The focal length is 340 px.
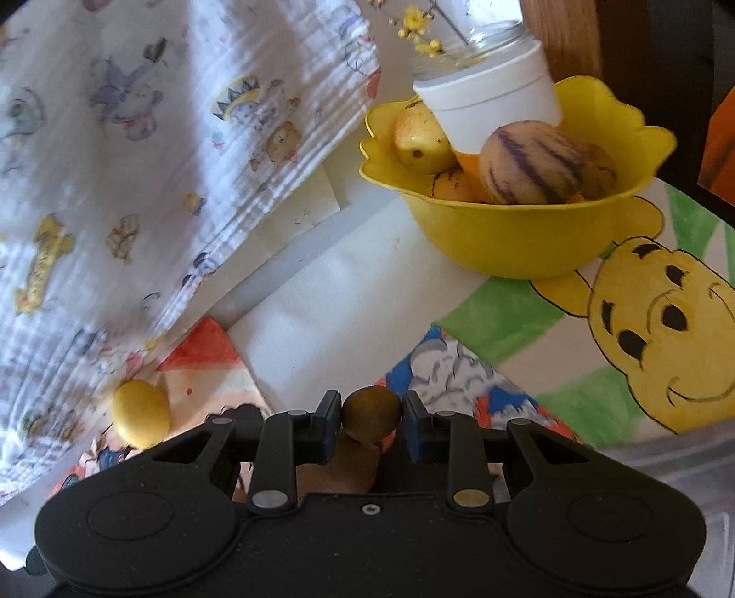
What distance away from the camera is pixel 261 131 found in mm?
198

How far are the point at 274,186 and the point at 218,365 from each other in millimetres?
159

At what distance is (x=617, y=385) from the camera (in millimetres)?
166

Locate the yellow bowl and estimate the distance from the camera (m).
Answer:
(515, 234), 0.165 m

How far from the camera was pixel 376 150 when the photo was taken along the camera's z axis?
0.740 feet

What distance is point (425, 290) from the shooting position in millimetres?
256

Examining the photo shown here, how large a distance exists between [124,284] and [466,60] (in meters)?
0.259

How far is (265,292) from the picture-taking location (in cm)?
30.9

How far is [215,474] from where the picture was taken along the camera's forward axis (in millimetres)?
64

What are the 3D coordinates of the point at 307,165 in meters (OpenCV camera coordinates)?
(-0.048, -0.115, 0.240)

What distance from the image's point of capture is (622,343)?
18.0 cm

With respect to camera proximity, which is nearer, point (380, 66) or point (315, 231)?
point (380, 66)

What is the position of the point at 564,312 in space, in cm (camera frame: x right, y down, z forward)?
(13.2, -0.4, 20.8)

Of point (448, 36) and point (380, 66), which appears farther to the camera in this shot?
point (380, 66)

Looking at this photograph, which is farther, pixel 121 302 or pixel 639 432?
pixel 121 302

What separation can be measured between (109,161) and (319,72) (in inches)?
6.15

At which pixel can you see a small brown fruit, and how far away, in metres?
(371, 414), 0.128 metres

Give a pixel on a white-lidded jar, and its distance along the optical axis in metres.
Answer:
[492, 105], 0.143 metres

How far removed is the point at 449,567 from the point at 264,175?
245 mm

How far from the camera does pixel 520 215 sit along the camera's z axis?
145mm
